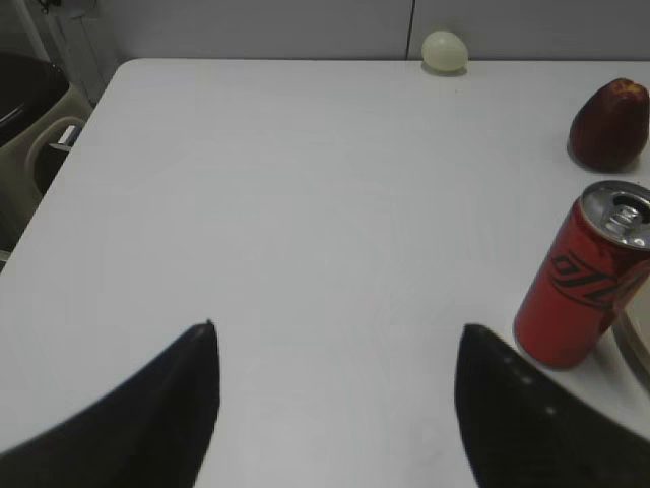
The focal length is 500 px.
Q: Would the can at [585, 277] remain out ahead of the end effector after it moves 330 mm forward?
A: no
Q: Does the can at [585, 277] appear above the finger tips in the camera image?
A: yes
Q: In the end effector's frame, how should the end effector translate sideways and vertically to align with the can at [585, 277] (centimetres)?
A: right 14.8 cm and down 5.9 cm
